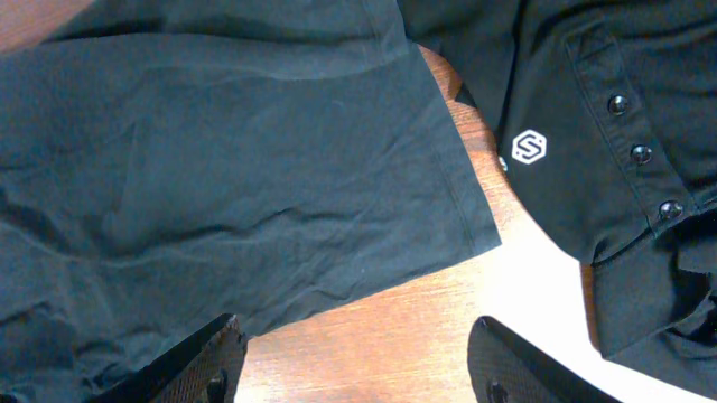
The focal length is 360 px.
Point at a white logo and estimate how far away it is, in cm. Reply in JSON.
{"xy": [531, 141], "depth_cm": 25.4}
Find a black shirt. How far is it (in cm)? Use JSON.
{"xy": [588, 73], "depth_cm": 23.3}
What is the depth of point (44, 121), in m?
0.365
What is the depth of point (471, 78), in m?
0.250
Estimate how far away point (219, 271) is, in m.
0.350
